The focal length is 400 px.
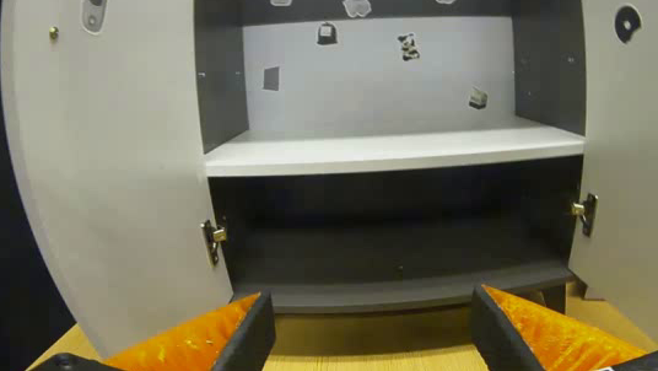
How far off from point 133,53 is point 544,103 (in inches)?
21.94

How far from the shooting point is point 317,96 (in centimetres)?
68.7

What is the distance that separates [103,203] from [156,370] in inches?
7.48

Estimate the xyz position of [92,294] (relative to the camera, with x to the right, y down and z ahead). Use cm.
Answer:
(-15.8, 8.8, 21.9)

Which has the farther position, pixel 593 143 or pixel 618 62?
pixel 593 143

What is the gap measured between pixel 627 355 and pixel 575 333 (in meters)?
0.02

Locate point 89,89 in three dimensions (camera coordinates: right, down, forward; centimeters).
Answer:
(-16.4, -6.5, 22.1)

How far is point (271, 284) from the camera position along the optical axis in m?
0.52

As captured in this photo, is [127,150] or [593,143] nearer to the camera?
[127,150]

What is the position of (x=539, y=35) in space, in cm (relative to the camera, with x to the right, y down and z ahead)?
(32.3, -25.6, 49.8)

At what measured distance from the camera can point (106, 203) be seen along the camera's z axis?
24.8 cm

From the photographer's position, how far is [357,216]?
709mm

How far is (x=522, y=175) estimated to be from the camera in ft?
1.98

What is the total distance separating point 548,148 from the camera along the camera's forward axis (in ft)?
1.31

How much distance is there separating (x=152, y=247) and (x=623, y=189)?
0.46 m

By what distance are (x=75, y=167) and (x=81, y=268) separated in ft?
0.24

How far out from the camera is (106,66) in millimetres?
239

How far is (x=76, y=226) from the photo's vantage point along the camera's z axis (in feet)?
0.70

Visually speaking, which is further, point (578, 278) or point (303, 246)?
point (303, 246)

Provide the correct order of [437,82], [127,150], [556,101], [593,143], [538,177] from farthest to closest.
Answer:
[437,82] → [538,177] → [556,101] → [593,143] → [127,150]

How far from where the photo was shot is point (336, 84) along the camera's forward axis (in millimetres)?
674

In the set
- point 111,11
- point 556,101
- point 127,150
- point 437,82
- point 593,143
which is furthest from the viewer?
point 437,82

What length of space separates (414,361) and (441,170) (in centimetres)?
37.3
